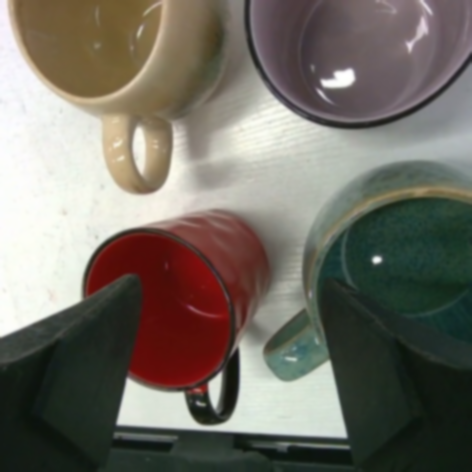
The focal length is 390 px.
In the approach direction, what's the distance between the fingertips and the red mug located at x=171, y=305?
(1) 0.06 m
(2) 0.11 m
1
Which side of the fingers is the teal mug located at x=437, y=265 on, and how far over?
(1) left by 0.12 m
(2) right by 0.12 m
2
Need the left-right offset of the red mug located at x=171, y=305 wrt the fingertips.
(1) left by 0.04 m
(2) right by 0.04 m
1
